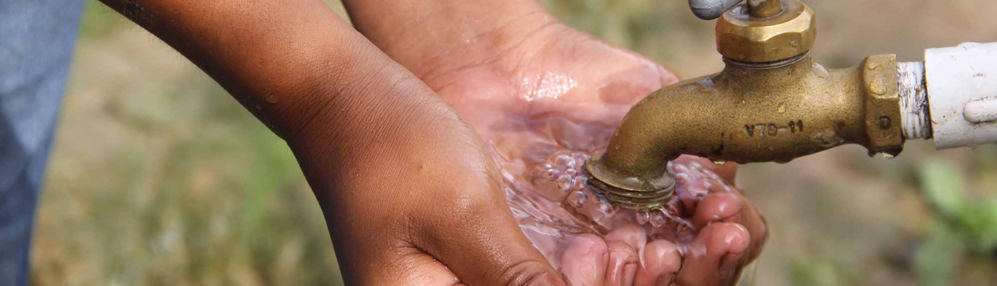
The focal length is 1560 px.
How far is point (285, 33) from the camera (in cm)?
43.8
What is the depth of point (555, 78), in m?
0.540
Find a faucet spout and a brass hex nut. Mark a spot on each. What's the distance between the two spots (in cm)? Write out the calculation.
Faucet spout: pixel (748, 123), depth ≈ 43.2 cm
Brass hex nut: pixel (881, 105), depth ≈ 41.4 cm
Gap in the image plane ≈ 3.3 cm
Depth gap = 43.2 − 41.4 = 1.8 cm
Distance = √(gap in the image plane² + depth gap²) = √(3.3² + 1.8²) = 3.8 cm
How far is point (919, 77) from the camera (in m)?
0.409
